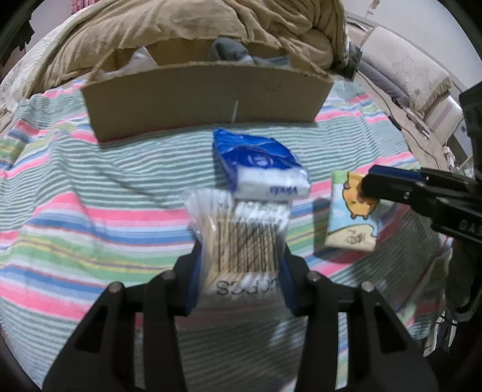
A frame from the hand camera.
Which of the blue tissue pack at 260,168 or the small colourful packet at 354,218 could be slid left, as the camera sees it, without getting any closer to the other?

the blue tissue pack

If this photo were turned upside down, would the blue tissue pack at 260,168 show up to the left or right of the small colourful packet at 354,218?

right

